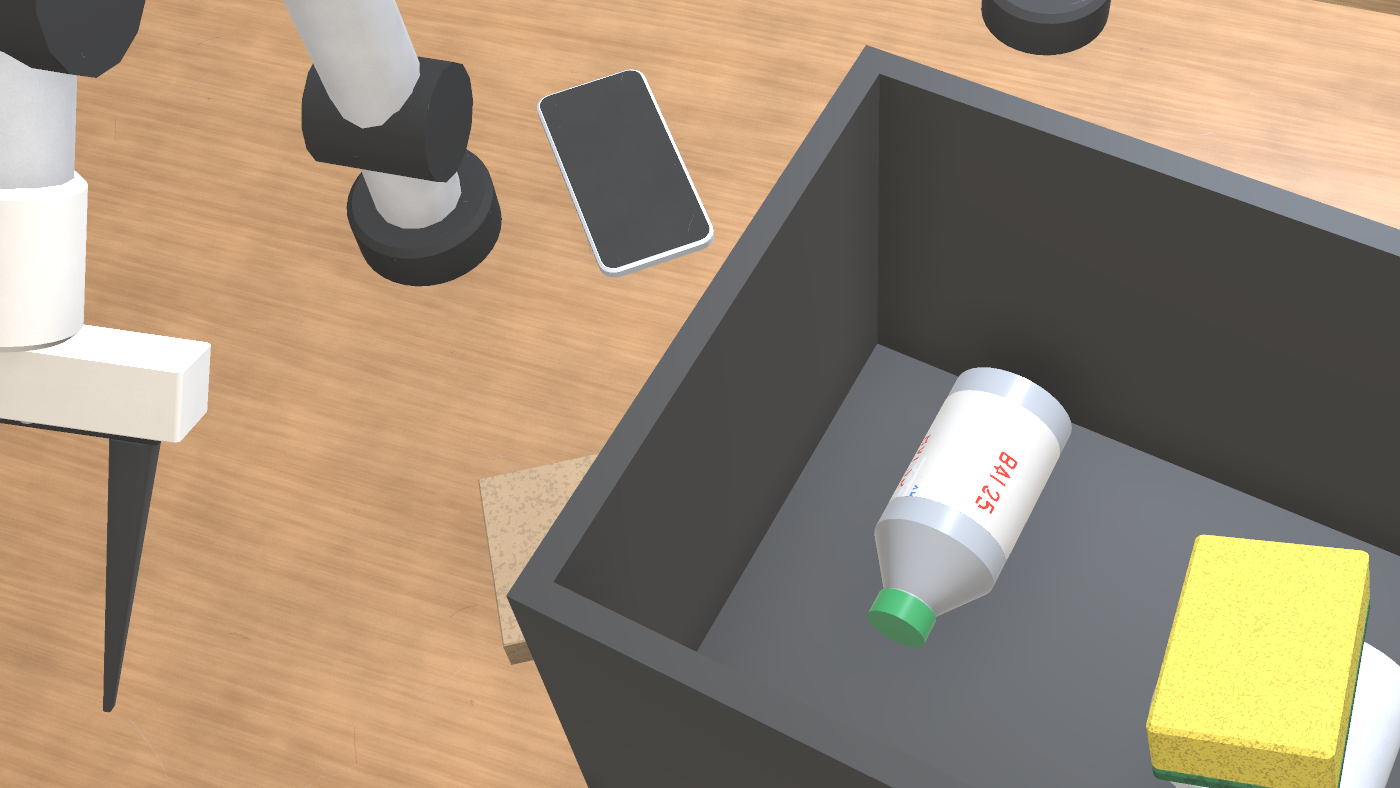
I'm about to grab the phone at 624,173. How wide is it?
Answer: roughly 2.7 inches
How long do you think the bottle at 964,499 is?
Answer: roughly 5.7 inches
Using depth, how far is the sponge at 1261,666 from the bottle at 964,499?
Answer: roughly 6.7 inches
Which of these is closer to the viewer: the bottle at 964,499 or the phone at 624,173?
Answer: the bottle
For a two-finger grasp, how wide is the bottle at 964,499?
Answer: roughly 2.4 inches
